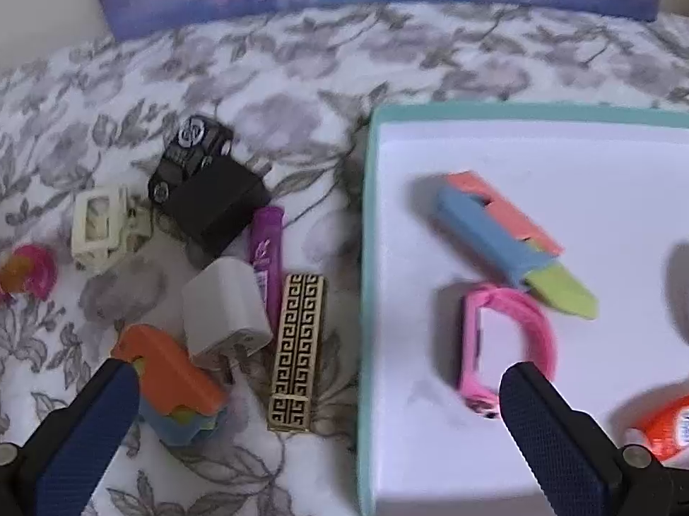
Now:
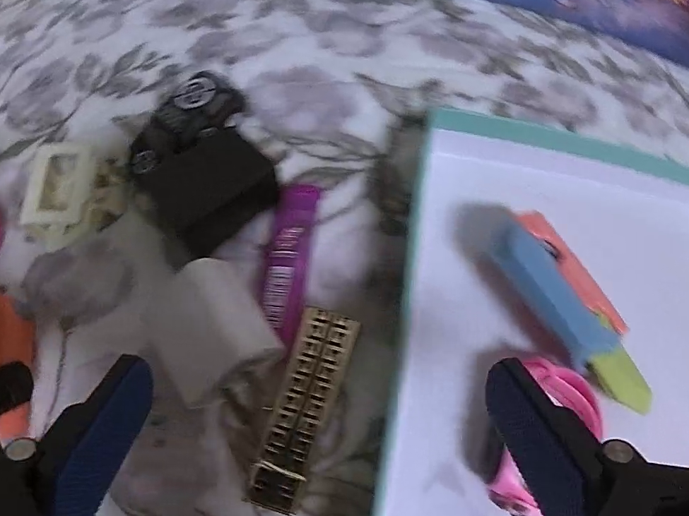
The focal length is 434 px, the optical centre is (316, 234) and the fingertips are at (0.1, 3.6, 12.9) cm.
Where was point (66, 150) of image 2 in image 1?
[99, 193]
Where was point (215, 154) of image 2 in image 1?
[213, 177]
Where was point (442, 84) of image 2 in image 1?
[390, 86]
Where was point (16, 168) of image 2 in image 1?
[58, 215]
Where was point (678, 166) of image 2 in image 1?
[613, 108]
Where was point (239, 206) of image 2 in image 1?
[237, 213]
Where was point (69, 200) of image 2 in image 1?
[108, 231]
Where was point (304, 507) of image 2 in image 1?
[315, 429]
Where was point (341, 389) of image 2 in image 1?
[333, 333]
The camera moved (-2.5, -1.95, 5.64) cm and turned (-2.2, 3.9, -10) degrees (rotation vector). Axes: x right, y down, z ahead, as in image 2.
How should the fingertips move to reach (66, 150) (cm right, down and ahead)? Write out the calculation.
Same point in image 1: (99, 193)
Lens distortion: too large to triangulate
Depth by eye: about 20.4 cm
Right of the camera: about -13.5 cm
Down from the camera: about -4.6 cm
Offset = (right, down, depth) - fingertips = (-13.5, -4.6, 20.4) - (0.1, 3.6, 12.9) = (-13.6, -8.2, 7.5) cm
Between the fingers? no
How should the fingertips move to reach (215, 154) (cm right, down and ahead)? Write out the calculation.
Same point in image 1: (213, 177)
Lens distortion: small
Without the rotation = (213, 177) rotated by (2.2, -3.9, 10) degrees = (194, 139)
Disparity in x = 194 - 215 = -21 px
Pixels from centre = 194 - 316 = -122 px
Depth = (focal length * move right - pixels from centre * move ahead) / disparity = (434 * (-2.5) - (-122) * 5.64) / (-21) = (-1085 - (-688.08)) / (-21) = -396.92 / (-21) = 18.9 cm
Right of the camera: about -4.5 cm
Down from the camera: about -3.6 cm
Offset = (right, down, depth) - fingertips = (-4.5, -3.6, 18.9) - (0.1, 3.6, 12.9) = (-4.6, -7.2, 6.0) cm
Between the fingers? no
